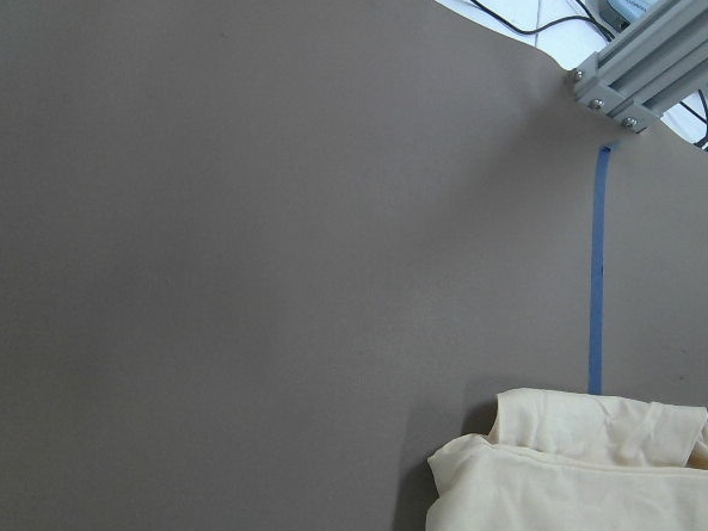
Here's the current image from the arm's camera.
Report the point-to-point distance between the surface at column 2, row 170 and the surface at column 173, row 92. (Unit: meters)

0.092 m.

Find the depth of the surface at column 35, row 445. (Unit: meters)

0.215 m.

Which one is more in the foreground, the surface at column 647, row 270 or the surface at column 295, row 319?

The surface at column 295, row 319.

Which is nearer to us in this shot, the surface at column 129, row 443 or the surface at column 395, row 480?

The surface at column 129, row 443.

